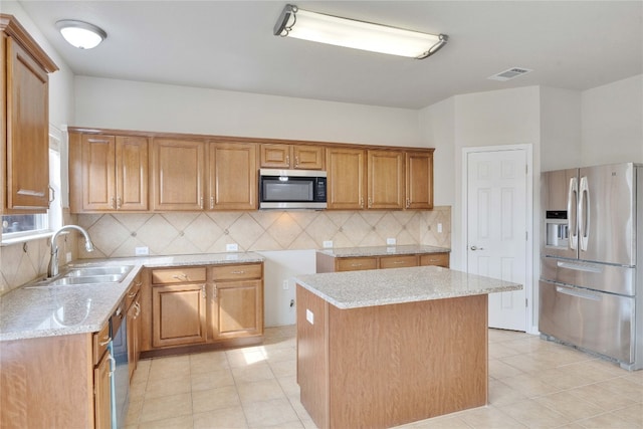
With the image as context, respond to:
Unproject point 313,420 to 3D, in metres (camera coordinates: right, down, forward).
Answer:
(-0.05, 1.31, 2.38)

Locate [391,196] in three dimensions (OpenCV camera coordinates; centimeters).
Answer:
(86, -22, 459)

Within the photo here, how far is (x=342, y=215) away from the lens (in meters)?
4.70

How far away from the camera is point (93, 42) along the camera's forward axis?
2.78 meters

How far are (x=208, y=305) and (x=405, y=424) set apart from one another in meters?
2.07

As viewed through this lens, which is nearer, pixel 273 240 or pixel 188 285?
pixel 188 285

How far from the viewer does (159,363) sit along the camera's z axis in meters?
3.35

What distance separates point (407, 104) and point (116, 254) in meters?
3.85

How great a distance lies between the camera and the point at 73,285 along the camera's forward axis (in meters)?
2.41

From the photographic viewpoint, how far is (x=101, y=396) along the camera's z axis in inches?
67.2

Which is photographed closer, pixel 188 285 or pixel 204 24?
pixel 204 24

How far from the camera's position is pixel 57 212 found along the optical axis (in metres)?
3.23

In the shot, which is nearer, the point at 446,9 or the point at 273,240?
the point at 446,9

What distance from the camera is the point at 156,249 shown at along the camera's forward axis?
393cm

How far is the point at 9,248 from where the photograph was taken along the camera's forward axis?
2.23m

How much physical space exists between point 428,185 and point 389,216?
25.2 inches

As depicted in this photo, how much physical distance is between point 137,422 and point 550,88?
492cm

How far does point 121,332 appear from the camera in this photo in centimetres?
221

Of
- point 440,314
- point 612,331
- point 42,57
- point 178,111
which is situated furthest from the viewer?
point 178,111

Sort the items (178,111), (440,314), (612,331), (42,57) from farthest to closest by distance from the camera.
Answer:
(178,111), (612,331), (440,314), (42,57)

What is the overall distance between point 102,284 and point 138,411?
90cm

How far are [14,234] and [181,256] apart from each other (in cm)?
156

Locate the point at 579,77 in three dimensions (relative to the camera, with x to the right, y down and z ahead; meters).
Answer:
(2.68, -1.42, 3.87)
